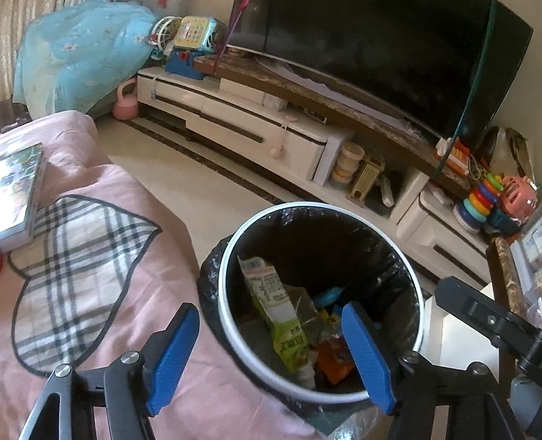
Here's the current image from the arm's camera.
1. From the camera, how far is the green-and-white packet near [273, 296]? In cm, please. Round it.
26 centimeters
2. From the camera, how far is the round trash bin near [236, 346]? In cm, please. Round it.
19 centimeters
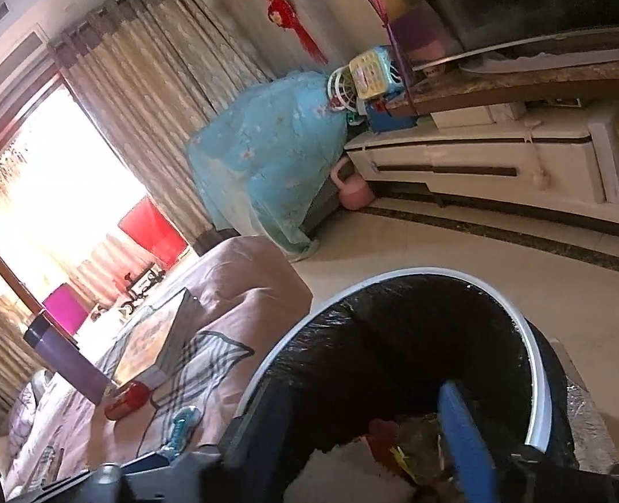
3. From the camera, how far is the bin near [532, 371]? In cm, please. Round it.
11 centimeters
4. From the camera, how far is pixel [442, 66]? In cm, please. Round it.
99 centimeters
